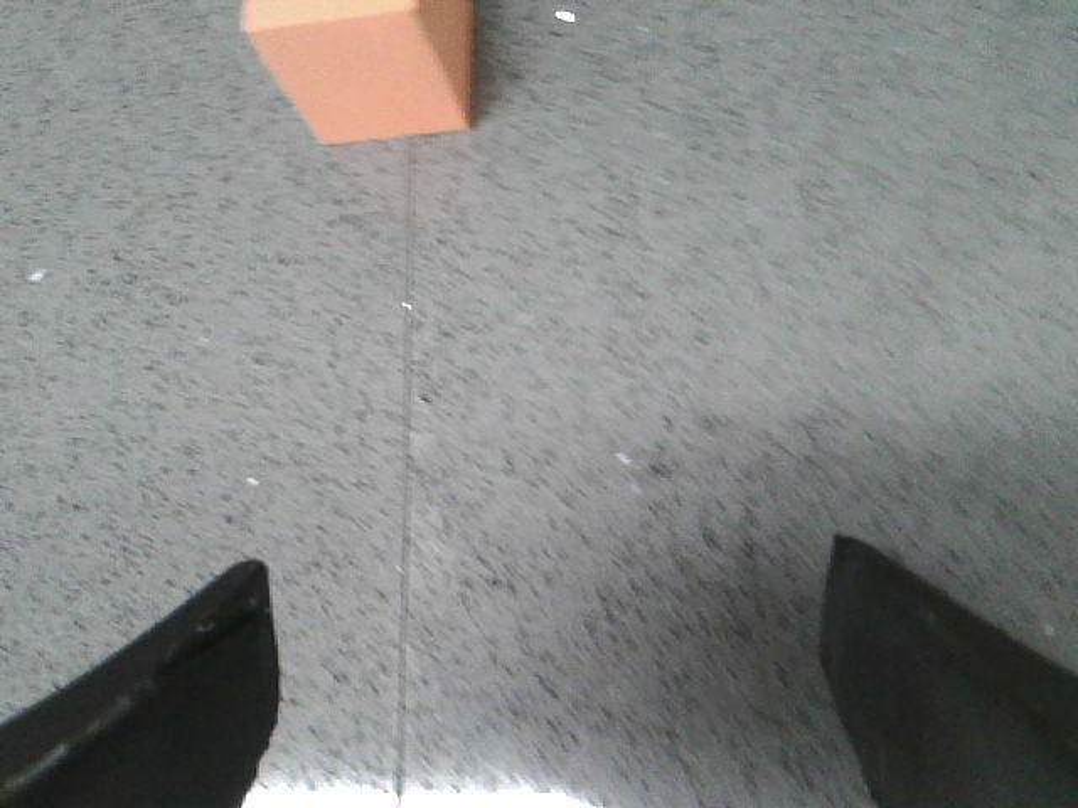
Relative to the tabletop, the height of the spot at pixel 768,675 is zero centimetres.
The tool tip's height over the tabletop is fourteen centimetres.
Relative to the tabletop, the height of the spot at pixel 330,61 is four centimetres.
